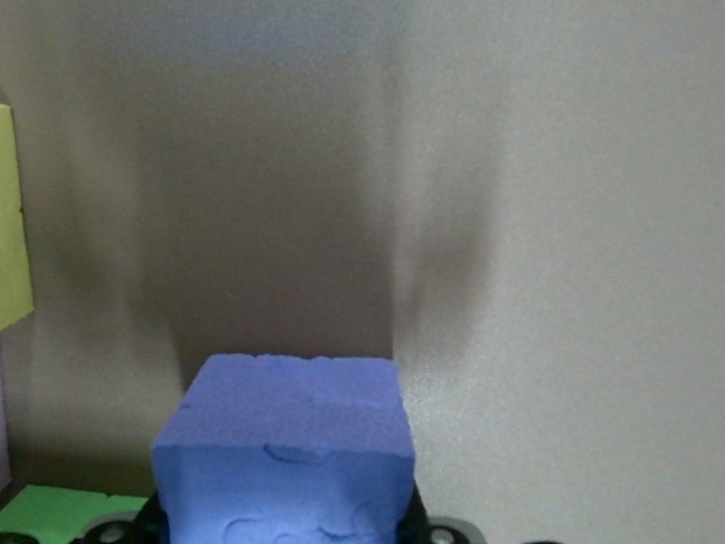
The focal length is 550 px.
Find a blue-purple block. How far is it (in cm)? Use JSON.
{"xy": [284, 457], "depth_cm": 12.0}
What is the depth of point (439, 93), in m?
0.150
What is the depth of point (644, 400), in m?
0.175
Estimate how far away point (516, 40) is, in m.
0.145
